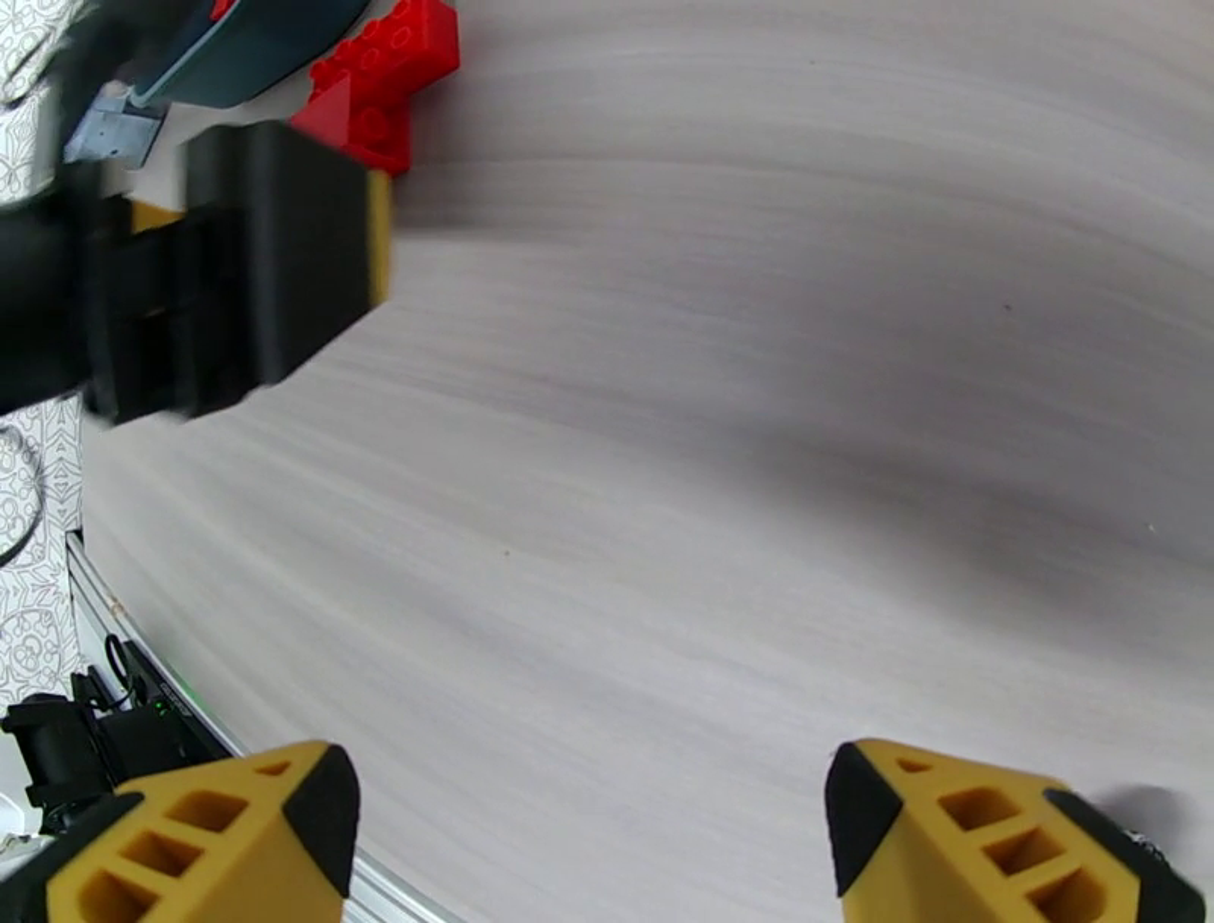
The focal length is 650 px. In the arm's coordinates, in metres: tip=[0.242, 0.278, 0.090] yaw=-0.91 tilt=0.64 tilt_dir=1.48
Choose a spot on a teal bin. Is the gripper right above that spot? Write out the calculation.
Teal bin: pixel (217, 66)
Spot straight below the gripper: (758, 642)
Offset right in the image ≈ -0.208 m
Offset up in the image ≈ 0.223 m
Image right, in the arm's axes = (cos(yaw), sin(yaw)) = (cos(-0.91), sin(-0.91)) = (0.614, -0.790)
Image up, in the arm's axes = (-sin(yaw), cos(yaw)) = (0.790, 0.614)
Move = offset right * image right + offset up * image up = -0.208 * (0.614, -0.790) + 0.223 * (0.790, 0.614) = (0.048, 0.301) m
Goal = tip + move = (0.242, 0.278) + (0.048, 0.301) = (0.290, 0.579) m
Length of the move = sqrt(0.048^2 + 0.301^2) = 0.305 m
Lined up (within 0.02 m)? 0.305 >= 0.02, so no
